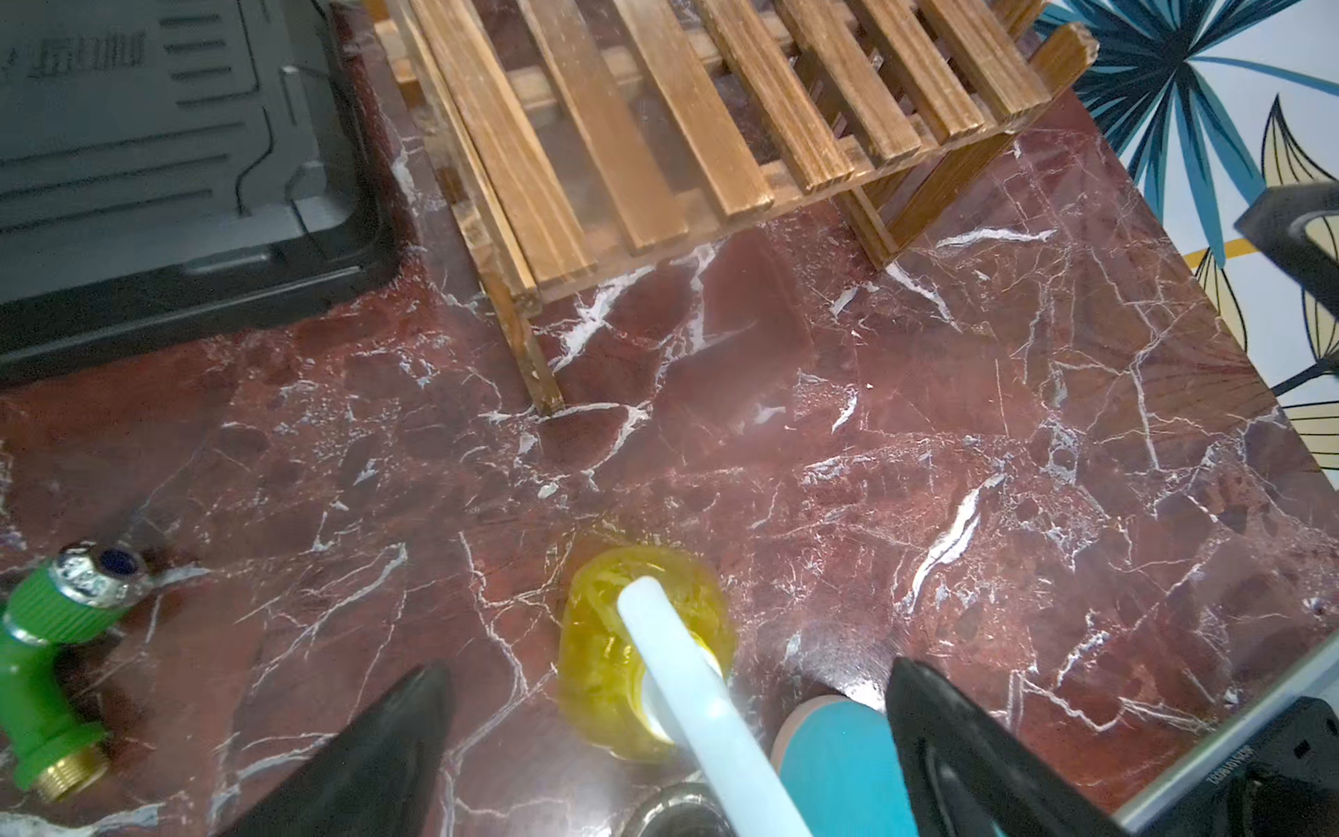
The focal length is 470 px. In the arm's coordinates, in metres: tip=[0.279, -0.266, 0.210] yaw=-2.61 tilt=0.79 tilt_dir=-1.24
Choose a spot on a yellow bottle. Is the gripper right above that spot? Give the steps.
Yellow bottle: pixel (602, 669)
Where the gripper would land: (645, 655)
Gap right in the picture ~ -0.007 m
Gap up in the picture ~ -0.013 m
Picture right, in the arm's axes = (cos(yaw), sin(yaw)) = (cos(-2.61), sin(-2.61)) = (-0.862, -0.507)
Picture up, in the arm's axes = (-sin(yaw), cos(yaw)) = (0.507, -0.862)
Move = gap right * picture right + gap up * picture up = -0.007 * (-0.862, -0.507) + (-0.013) * (0.507, -0.862) = (-0.001, 0.015) m
Target = tip + move = (0.279, -0.266) + (-0.001, 0.015) = (0.278, -0.251) m
Length of the move = sqrt((-0.001)**2 + 0.015**2) = 0.015 m
Lined up (within 0.02 m)? 0.015 < 0.02, so yes
